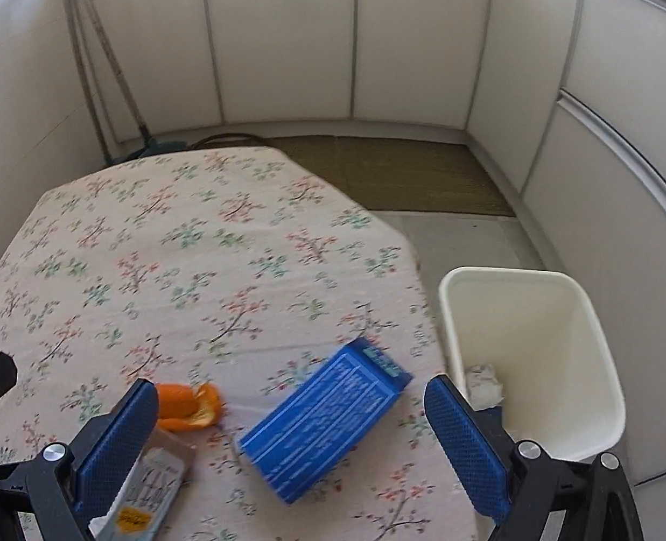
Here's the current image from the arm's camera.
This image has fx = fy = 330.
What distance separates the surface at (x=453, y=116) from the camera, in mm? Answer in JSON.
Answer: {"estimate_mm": 1001}
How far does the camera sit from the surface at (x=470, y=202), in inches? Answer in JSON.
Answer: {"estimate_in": 35.2}
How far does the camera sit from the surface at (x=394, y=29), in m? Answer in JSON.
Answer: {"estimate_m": 0.771}
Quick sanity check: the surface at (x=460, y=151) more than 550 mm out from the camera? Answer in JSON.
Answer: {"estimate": true}
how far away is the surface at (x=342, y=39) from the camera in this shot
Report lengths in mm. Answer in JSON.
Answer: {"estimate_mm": 790}
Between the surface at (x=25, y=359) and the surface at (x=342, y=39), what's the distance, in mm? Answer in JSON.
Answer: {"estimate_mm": 1016}
